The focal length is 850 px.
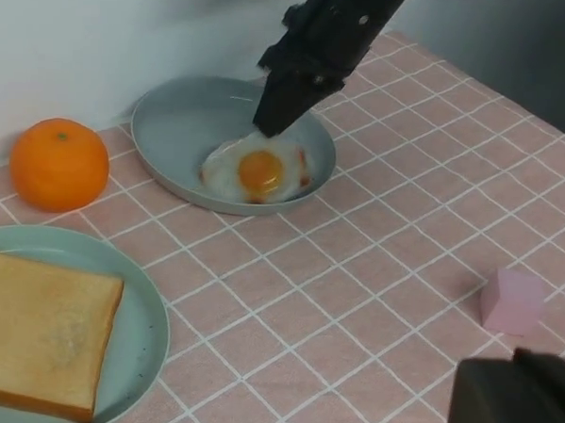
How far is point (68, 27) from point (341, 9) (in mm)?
219

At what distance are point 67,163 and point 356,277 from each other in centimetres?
24.7

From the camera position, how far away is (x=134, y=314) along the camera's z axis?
610 mm

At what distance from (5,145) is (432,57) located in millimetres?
526

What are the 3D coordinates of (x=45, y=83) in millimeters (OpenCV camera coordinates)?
(-194, -106, 685)

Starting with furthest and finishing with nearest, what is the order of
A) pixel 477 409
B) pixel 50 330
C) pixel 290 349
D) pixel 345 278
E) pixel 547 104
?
pixel 547 104 > pixel 345 278 > pixel 290 349 > pixel 50 330 > pixel 477 409

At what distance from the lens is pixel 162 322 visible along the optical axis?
1.963 feet

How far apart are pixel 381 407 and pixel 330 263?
0.139 m

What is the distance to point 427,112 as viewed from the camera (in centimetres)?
91.5

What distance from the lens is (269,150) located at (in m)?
0.741

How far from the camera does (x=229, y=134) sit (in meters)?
0.802

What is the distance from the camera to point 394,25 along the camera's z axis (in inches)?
41.15

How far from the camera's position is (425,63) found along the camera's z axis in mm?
998

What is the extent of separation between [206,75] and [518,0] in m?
0.598

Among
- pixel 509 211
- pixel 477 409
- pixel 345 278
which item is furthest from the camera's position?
pixel 509 211

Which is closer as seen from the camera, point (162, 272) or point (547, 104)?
point (162, 272)

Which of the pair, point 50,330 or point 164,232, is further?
point 164,232

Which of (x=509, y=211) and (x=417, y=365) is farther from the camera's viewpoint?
(x=509, y=211)

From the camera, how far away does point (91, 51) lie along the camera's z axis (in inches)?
27.58

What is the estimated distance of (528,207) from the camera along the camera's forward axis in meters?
0.824

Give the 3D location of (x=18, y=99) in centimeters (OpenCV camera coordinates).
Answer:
(-21.4, -9.2, 67.4)

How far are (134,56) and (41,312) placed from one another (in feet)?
0.923

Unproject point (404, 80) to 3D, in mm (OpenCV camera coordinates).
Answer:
(132, -144, 957)
